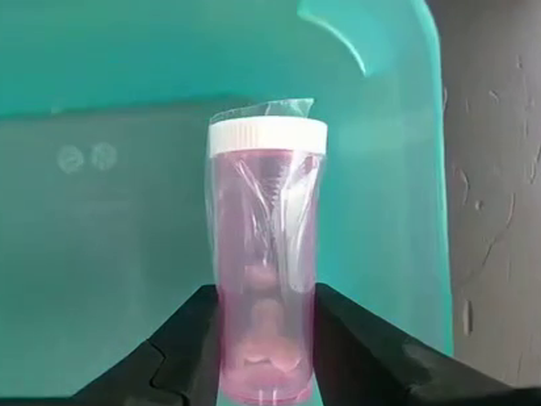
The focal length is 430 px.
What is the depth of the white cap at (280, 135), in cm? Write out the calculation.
Physical size ≈ 2.6 cm
Endpoints: (209, 137), (325, 134)
Apparent size = √((325 - 209)² + (137 - 134)²) = 116 px
Depth = focal length · physical size / apparent size = 430 · 2.6 / 116 = 9.6 cm
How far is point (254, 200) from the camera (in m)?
0.09
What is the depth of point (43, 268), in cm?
12.5
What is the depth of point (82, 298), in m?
0.13
